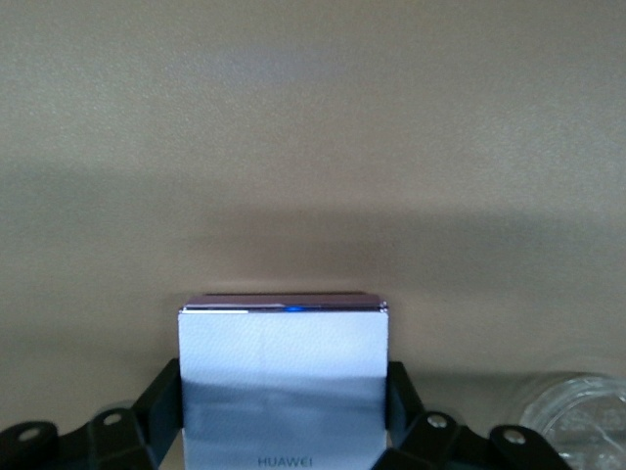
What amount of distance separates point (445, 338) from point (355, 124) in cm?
9.1

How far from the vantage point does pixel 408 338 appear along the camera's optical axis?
0.15 metres

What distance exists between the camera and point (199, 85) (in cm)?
13.5

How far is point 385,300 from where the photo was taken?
0.482 ft

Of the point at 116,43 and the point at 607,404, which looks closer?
the point at 116,43

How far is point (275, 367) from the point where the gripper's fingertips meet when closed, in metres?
0.03

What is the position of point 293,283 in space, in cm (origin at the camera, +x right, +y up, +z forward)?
(-0.8, -1.8, 14.7)

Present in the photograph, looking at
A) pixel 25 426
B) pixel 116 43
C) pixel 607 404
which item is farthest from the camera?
pixel 607 404

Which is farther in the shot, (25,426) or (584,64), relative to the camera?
(584,64)

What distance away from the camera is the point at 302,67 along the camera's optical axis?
0.14 meters

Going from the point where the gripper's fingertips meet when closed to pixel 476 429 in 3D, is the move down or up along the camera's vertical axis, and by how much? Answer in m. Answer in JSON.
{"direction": "down", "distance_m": 0.022}

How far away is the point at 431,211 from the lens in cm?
14.4

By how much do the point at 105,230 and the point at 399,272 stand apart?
0.372ft

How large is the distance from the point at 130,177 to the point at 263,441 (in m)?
0.11

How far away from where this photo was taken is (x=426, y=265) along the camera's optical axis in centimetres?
14.7

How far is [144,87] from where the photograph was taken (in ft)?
0.44

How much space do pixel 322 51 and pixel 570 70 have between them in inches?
3.59

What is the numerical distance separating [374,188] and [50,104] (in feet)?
0.40

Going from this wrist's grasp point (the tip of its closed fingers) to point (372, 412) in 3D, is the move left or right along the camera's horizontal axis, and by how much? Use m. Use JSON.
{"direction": "right", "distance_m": 0.031}

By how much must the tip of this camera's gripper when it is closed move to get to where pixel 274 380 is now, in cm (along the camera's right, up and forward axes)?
(-0.4, 0.9, -3.0)

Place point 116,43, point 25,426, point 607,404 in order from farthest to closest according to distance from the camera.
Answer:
point 607,404 > point 116,43 > point 25,426

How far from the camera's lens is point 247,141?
0.14 metres

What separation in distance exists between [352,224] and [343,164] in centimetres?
2.3

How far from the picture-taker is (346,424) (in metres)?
0.14

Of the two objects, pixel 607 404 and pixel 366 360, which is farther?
pixel 607 404

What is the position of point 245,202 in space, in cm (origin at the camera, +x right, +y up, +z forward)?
(-2.6, 1.3, 14.2)

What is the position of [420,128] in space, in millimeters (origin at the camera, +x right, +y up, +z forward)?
(39, 40, 139)
